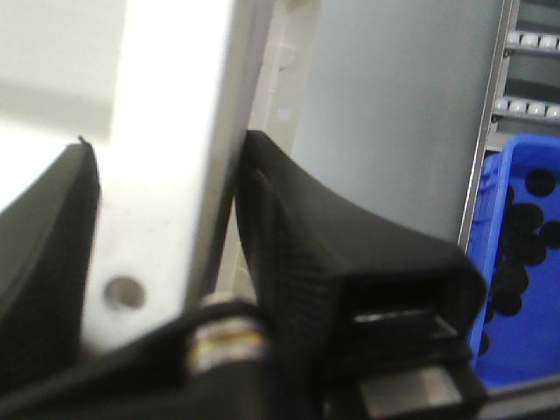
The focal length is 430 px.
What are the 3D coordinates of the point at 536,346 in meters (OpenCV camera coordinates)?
(0.484, 0.287, 0.820)

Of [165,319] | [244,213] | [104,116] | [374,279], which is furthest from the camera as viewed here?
[104,116]

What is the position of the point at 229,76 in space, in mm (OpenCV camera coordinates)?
(-11, -27, 98)

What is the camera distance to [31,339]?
2.73 inches

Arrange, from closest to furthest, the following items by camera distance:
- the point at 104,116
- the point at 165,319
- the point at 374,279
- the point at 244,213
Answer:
the point at 374,279
the point at 165,319
the point at 244,213
the point at 104,116

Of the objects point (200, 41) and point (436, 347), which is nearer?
point (436, 347)

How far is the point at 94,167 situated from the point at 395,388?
0.085 meters

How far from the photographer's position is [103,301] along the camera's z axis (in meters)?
0.091

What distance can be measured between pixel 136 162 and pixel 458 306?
0.216 feet

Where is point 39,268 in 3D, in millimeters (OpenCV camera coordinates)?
(-39, 12, 70)

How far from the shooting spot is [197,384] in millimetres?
52

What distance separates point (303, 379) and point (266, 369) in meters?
0.016

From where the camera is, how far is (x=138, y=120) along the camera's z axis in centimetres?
9.1

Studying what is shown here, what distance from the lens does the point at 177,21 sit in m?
0.093

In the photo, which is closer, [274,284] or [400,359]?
[400,359]

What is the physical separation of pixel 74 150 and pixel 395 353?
0.292ft

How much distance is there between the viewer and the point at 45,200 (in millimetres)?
85

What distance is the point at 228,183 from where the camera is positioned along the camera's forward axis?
11.4cm

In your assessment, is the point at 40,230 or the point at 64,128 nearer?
the point at 40,230

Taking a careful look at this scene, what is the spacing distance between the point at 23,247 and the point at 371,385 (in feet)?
0.193

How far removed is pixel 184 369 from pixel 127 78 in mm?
61

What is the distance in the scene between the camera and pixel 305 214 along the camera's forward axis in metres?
0.078

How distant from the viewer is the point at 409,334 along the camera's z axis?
64mm
